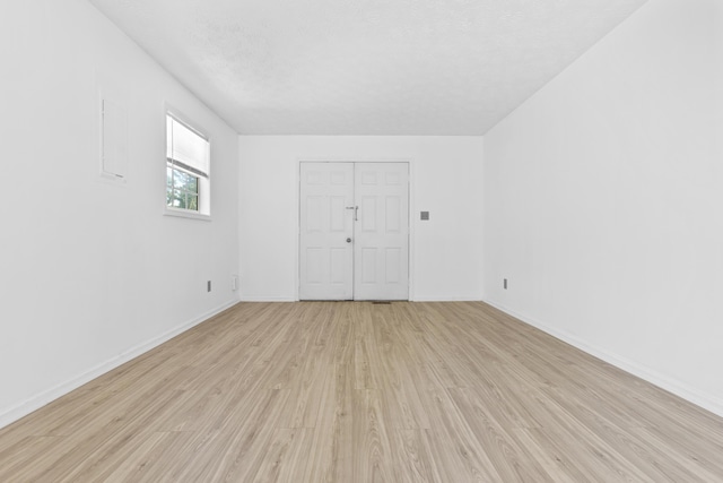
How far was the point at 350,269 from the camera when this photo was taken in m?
5.19

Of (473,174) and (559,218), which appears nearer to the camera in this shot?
(559,218)

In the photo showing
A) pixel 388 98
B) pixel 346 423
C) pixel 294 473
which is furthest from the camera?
pixel 388 98

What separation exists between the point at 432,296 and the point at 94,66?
4.57m

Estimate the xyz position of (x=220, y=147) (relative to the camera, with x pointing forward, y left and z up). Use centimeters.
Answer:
(444, 188, 126)

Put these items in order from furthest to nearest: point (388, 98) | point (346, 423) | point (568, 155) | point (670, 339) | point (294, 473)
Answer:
point (388, 98) > point (568, 155) > point (670, 339) > point (346, 423) > point (294, 473)

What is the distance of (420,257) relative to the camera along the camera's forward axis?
5137 mm

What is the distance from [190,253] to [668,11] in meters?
4.33

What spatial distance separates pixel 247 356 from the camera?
258 centimetres

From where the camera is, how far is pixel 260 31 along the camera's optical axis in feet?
8.32

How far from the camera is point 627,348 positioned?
2344 mm

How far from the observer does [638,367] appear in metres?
2.23

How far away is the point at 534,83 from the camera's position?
337cm

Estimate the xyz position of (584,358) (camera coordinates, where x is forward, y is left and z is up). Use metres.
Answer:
(2.58, -1.74, -0.91)

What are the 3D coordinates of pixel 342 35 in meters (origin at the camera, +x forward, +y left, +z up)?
(2.58, 0.15, 1.60)

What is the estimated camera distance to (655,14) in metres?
2.14

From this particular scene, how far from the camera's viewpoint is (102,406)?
5.90 ft

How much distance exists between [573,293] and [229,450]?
2.92 m

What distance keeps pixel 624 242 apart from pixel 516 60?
70.2 inches

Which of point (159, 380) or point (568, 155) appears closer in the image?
point (159, 380)

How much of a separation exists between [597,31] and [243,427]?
3.54 meters

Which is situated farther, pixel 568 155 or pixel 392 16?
pixel 568 155

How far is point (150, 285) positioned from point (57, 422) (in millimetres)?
1357
